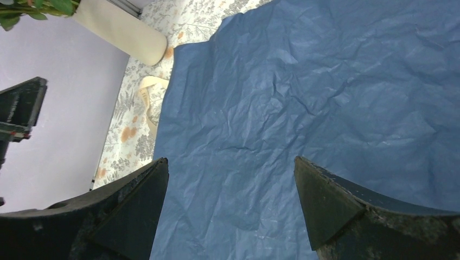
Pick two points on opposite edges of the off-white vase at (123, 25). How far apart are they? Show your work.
Real size ≈ 8.3 cm
Endpoints: (112, 44), (130, 14)
Size in pixels = √((130 − 112)² + (44 − 14)²) = 35 px
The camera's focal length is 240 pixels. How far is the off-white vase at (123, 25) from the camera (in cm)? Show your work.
Distance from the camera = focal length × real size / size in pixels = 240 × 8.3 / 35 = 56.9 cm
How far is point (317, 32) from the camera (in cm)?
36.1
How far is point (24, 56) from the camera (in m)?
0.66
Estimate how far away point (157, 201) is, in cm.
12.5
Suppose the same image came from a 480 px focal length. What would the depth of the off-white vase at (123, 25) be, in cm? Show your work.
Distance from the camera = focal length × real size / size in pixels = 480 × 8.3 / 35 = 113.8 cm
